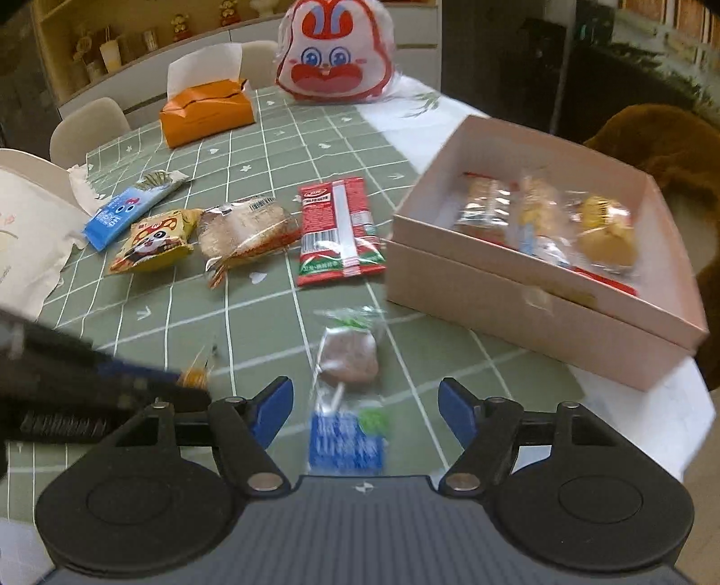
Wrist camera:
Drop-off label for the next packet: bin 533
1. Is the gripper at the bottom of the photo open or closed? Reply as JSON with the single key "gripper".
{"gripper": "open"}
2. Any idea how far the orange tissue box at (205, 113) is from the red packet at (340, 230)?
38.3 cm
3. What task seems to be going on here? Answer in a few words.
Packing snacks into a box
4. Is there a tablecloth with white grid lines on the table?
Yes, the table has a cloth with white grid lines on it.
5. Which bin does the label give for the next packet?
The label says the next packet goes in bin 533.
